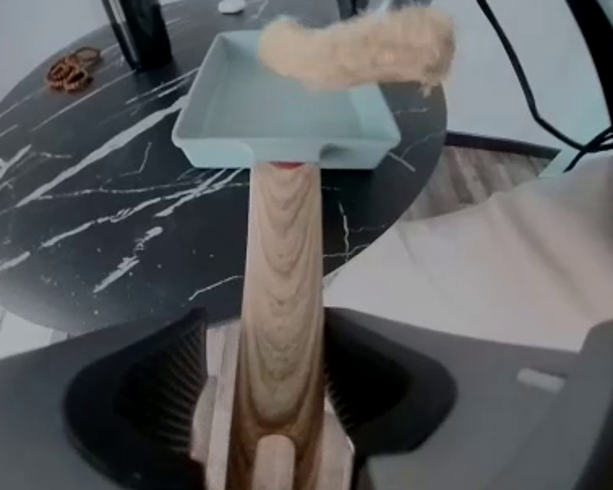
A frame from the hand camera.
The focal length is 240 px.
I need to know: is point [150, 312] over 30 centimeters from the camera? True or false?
false
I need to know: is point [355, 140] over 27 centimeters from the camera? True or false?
false
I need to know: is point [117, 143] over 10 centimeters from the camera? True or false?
true
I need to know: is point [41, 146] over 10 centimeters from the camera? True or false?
true
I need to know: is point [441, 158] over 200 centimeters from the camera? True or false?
false
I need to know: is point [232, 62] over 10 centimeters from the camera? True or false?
true
